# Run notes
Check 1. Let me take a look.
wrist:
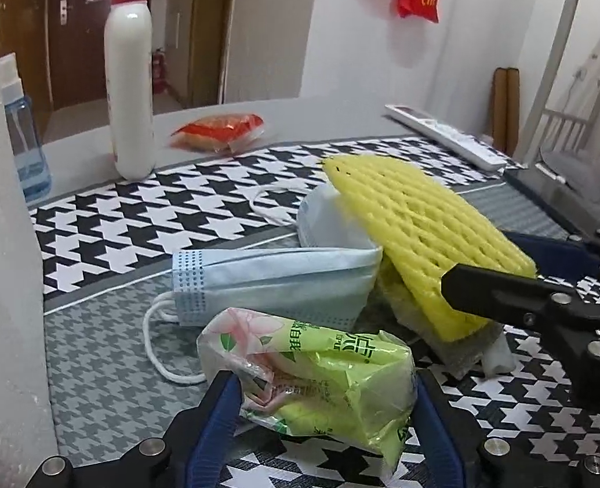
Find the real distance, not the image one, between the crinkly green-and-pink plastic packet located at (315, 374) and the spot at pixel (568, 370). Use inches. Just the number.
3.0
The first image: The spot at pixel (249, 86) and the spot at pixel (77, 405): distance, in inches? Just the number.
70.2
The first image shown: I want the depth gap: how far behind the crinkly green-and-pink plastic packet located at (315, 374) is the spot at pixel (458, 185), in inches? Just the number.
9.1
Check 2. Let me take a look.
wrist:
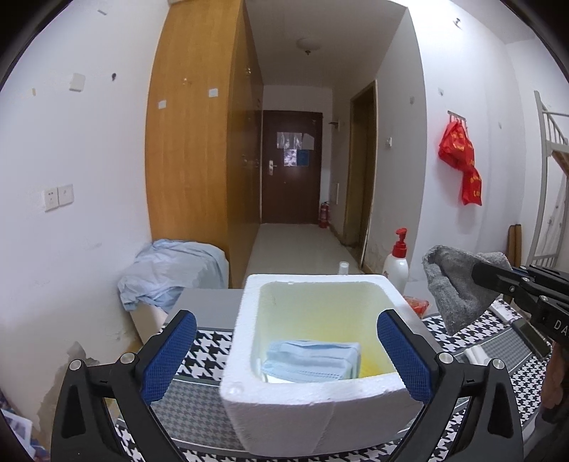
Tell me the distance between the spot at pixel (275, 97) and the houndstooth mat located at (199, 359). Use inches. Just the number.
156.8
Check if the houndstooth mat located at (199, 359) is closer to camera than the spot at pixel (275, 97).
Yes
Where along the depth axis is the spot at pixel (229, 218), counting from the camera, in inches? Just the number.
55.4
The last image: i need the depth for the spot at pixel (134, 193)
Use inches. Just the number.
43.2
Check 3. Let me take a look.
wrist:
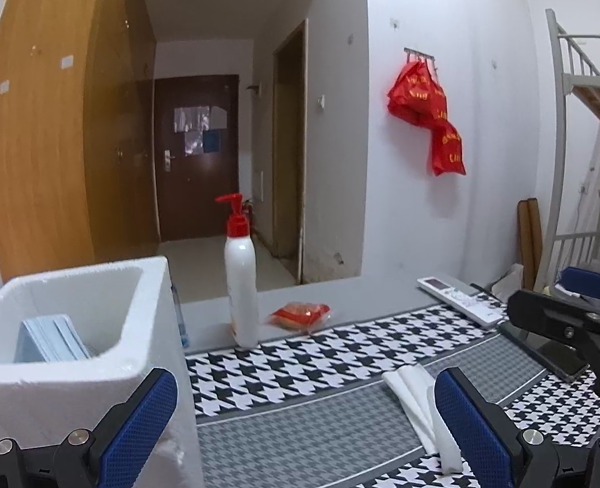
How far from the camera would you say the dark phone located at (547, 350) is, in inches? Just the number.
13.2
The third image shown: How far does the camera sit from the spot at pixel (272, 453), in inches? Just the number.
9.2
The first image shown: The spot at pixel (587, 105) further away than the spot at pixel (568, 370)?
Yes
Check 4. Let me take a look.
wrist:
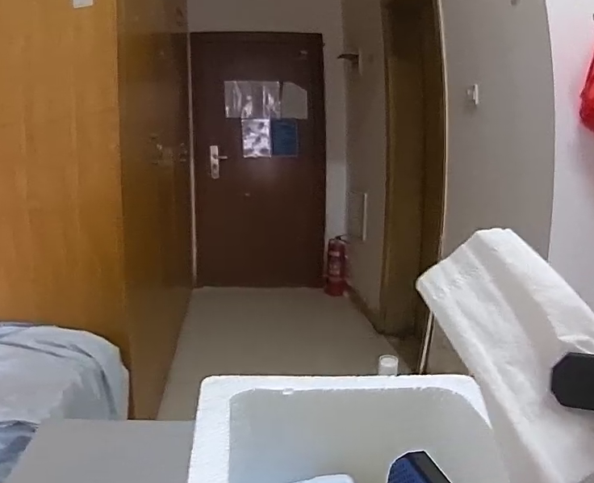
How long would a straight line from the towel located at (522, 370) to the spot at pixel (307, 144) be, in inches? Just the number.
149.5
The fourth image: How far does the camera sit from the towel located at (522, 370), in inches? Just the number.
6.6
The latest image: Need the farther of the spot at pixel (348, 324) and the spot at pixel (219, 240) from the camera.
spot at pixel (219, 240)
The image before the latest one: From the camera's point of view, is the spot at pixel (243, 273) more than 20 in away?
No
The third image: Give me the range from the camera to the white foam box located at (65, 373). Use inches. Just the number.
4.1
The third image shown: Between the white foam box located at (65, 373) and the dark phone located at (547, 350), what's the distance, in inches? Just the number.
21.1
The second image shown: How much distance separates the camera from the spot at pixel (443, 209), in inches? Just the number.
48.7
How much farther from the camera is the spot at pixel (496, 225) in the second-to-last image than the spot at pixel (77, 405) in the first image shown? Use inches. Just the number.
67.1
